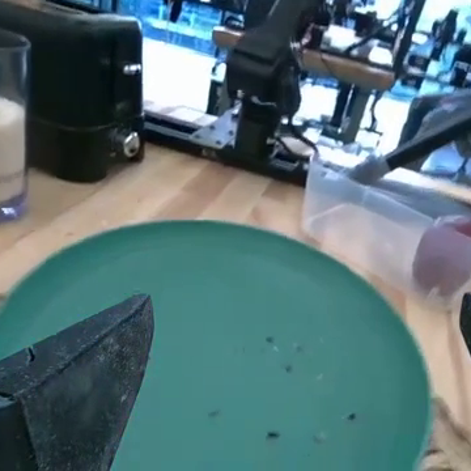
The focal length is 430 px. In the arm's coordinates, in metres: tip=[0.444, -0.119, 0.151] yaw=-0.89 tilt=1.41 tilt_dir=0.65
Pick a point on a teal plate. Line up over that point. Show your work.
Teal plate: pixel (287, 359)
Spot straight below the gripper: below the picture
Error right in the picture ≈ 0.032 m
Error up in the picture ≈ 0.126 m
Picture right, in the arm's axes = (cos(yaw), sin(yaw)) = (cos(-0.89), sin(-0.89)) = (0.629, -0.777)
Picture up, in the arm's axes = (-sin(yaw), cos(yaw)) = (0.777, 0.629)
Move = error right × picture right + error up × picture up = 0.032 × (0.629, -0.777) + 0.126 × (0.777, 0.629) = (0.118, 0.054) m
Target = tip + move = (0.444, -0.119) + (0.118, 0.054) = (0.562, -0.065) m
Length of the move = √(0.118² + 0.054²) = 0.130 m
Lined up before moving (within 0.02 m)? 0.130 ≥ 0.02, so no
